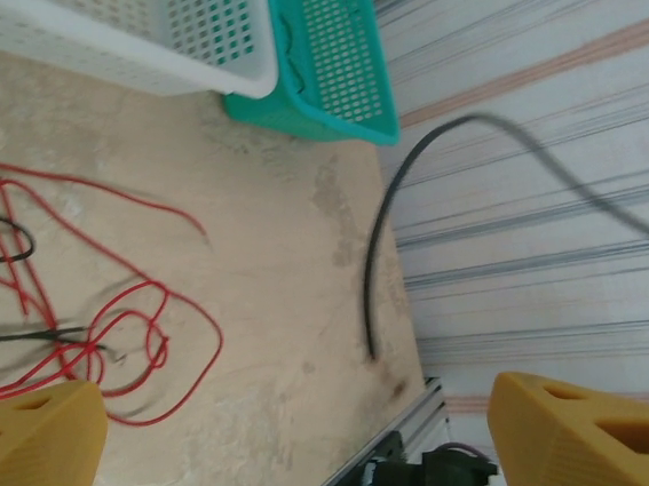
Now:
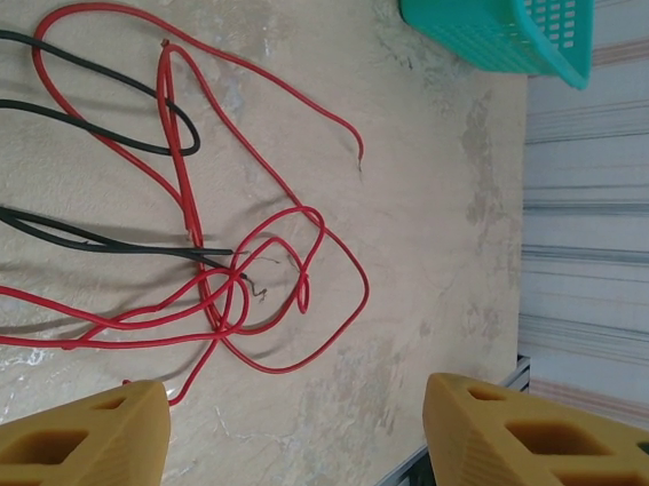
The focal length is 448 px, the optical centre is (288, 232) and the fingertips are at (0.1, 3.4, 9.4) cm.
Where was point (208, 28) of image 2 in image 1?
[42, 159]
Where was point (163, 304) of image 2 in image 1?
[23, 381]
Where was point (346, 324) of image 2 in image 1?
[218, 374]
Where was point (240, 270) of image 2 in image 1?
[95, 342]
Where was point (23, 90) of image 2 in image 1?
out of view
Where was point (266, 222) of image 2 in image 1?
[114, 299]
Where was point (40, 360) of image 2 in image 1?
out of view
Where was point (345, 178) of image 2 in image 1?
[194, 252]
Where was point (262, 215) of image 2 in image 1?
[114, 294]
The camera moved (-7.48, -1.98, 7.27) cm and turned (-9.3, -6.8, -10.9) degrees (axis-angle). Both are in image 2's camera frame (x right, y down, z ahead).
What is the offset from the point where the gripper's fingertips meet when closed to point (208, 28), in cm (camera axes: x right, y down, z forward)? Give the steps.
Match in image 1: (42, 159)
Lens distortion: small
Corrected for the turn = (42, 159) rotated by (9.3, 6.8, 10.9) degrees = (122, 47)
Disparity in x = 122 − 208 = -86 px
Pixels from centre = 122 − 288 = -166 px
Depth = (focal length × move right − pixels from centre × move ahead) ÷ disparity = (448 × (-7.48) − (-166) × 7.27) ÷ (-86) = (-3351.04 − (-1206.82)) ÷ (-86) = -2144.22 ÷ (-86) = 24.9 cm
Right of the camera ≈ -4.5 cm
Down from the camera ≈ -11.5 cm
Offset = (right, down, depth) − fingertips = (-4.5, -11.5, 24.9) − (0.1, 3.4, 9.4) = (-4.6, -14.9, 15.5) cm
Between the fingers? no
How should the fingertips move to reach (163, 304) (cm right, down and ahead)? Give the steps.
Match in image 1: (23, 381)
Lens distortion: small
Corrected for the turn = (23, 381) rotated by (9.3, 6.8, 10.9) degrees = (82, 255)
Disparity in x = 82 − 163 = -81 px
Pixels from centre = 82 − 288 = -206 px
Depth = (focal length × move right − pixels from centre × move ahead) ÷ disparity = (448 × (-7.48) − (-206) × 7.27) ÷ (-81) = (-3351.04 − (-1497.62)) ÷ (-81) = -1853.42 ÷ (-81) = 22.9 cm
Right of the camera = (x − centre x) × depth ÷ focal length = (163 − 288) × 22.9 ÷ 448 = -6.4 cm
Down from the camera = (y − centre y) × depth ÷ focal length = (304 − 232) × 22.9 ÷ 448 = 3.7 cm
Offset = (right, down, depth) − fingertips = (-6.4, 3.7, 22.9) − (0.1, 3.4, 9.4) = (-6.5, 0.3, 13.5) cm
Between the fingers? no
